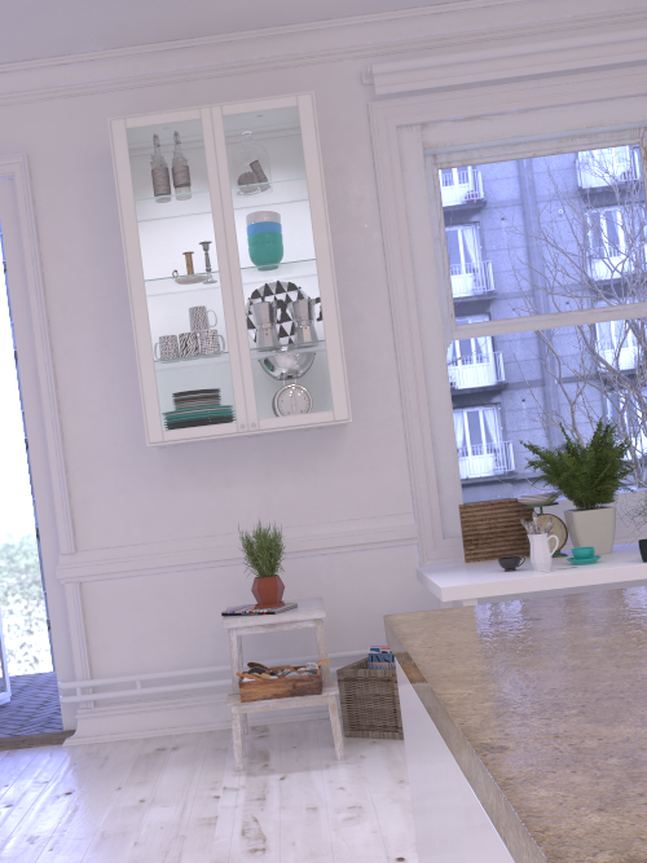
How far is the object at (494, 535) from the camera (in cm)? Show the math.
Endpoints: (458, 510), (530, 510)
Real span ≈ 29.0 cm
Span in the image = 530 − 458 = 72 px
Focal length ≈ 1150 px
Distance = focal length × real span ÷ span in the image = 1150 × 29.0 ÷ 72 = 463.2 cm
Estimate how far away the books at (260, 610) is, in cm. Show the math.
Endpoints: (222, 611), (297, 608)
Real span ≈ 29.4 cm
Span in the image = √((297 − 222)² + (611 − 608)²) = 75 px
Distance = focal length × real span ÷ span in the image = 1150 × 29.4 ÷ 75 = 450.8 cm
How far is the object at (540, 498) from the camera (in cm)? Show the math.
Endpoints: (518, 502), (558, 497)
Real span ≈ 16.0 cm
Span in the image = √((558 − 518)² + (502 − 497)²) = 40 px
Distance = focal length × real span ÷ span in the image = 1150 × 16.0 ÷ 40 = 460.0 cm
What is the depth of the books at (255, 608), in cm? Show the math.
Endpoints: (222, 611), (297, 608)
Real span ≈ 29.6 cm
Span in the image = √((297 − 222)² + (611 − 608)²) = 75 px
Distance = focal length × real span ÷ span in the image = 1150 × 29.6 ÷ 75 = 453.9 cm
